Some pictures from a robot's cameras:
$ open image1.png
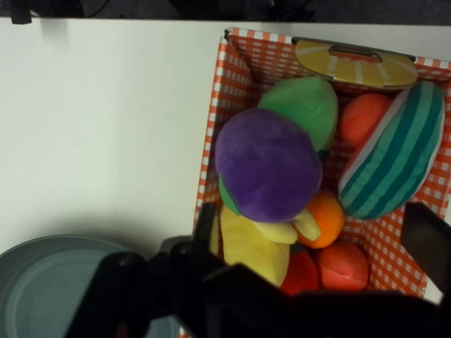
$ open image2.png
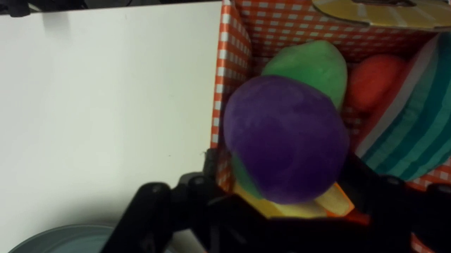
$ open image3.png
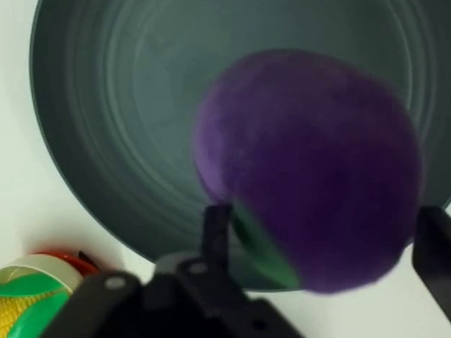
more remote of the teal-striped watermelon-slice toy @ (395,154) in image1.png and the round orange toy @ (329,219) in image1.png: the round orange toy
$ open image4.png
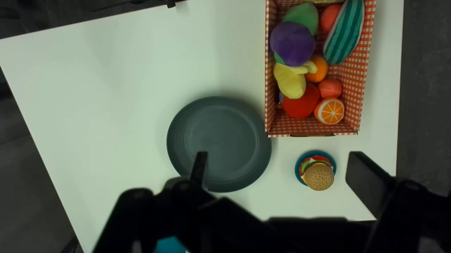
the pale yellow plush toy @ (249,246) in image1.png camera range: 0.249 m
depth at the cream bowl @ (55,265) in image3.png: 0.380 m
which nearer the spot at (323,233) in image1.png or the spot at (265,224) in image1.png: the spot at (265,224) in image1.png
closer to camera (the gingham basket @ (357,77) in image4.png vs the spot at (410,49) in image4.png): the gingham basket @ (357,77) in image4.png
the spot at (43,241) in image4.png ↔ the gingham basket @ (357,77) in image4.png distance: 1.563 m
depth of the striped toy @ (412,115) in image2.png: 0.165 m
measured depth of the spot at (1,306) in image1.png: 0.387 m
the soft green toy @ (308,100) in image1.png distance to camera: 0.264 m
